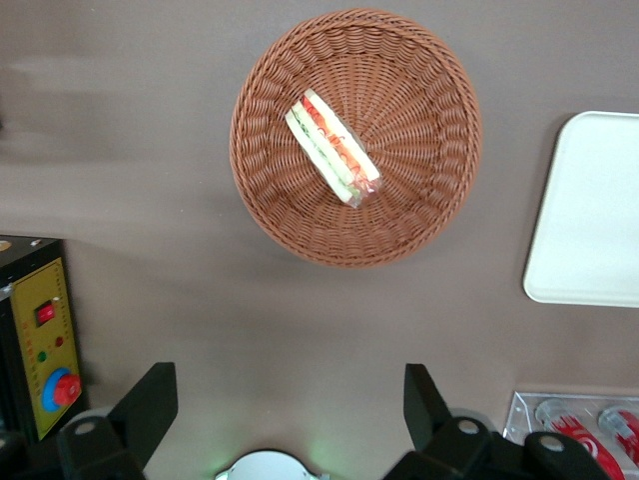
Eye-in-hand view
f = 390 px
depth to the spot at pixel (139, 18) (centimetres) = 45.8
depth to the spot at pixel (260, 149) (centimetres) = 48.6
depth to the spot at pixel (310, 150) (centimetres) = 42.8
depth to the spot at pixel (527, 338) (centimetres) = 59.8
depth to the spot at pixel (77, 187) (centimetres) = 52.2
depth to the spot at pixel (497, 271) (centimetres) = 56.2
